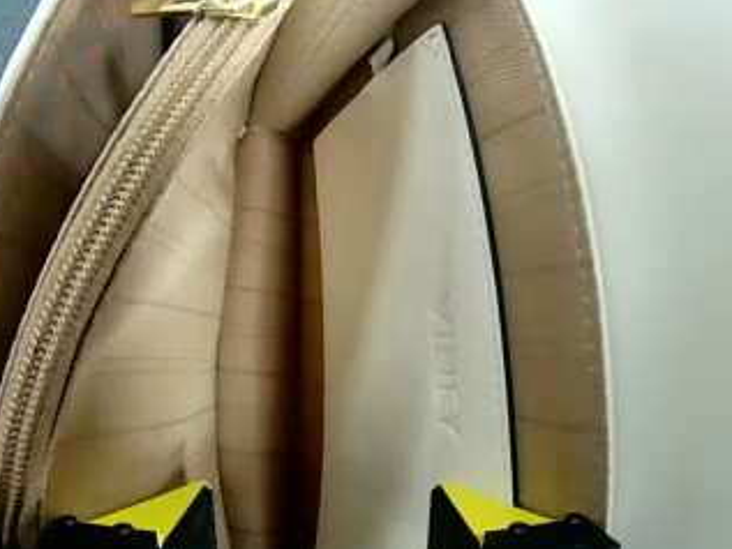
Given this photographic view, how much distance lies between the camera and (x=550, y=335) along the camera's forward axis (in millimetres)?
101

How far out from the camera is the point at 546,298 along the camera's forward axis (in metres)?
0.103

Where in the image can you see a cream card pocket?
(402, 358)

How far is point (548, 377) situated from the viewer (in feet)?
0.332

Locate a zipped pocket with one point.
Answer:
(125, 227)

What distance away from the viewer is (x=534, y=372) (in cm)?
10.4

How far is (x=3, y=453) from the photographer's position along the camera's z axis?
0.055 meters

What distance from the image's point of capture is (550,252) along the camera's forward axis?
4.01 inches

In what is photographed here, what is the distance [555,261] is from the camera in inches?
3.98
